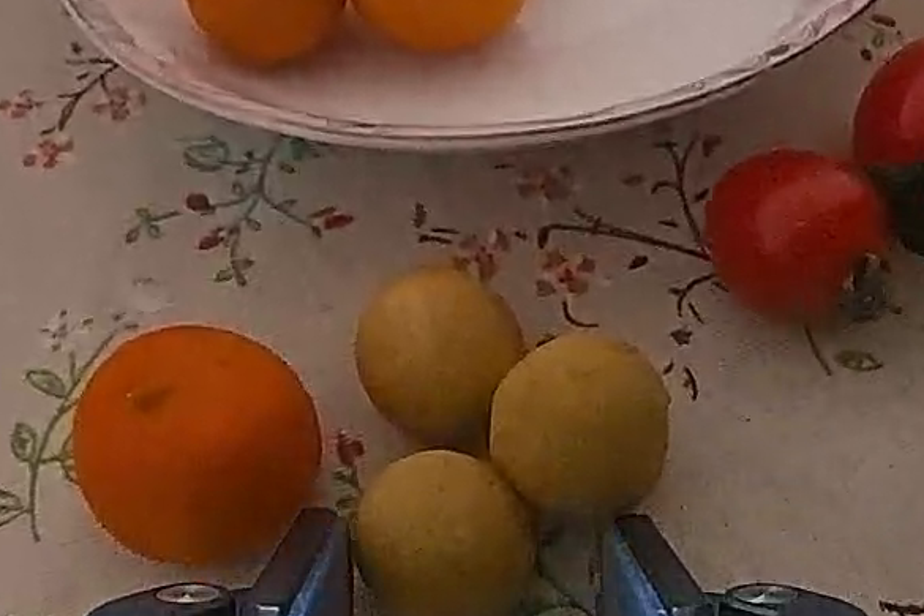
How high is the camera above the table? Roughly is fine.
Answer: The camera is at 16 cm.
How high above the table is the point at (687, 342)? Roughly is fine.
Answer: Its height is 0 cm.
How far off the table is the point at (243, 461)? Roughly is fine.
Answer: It's 2 cm up.
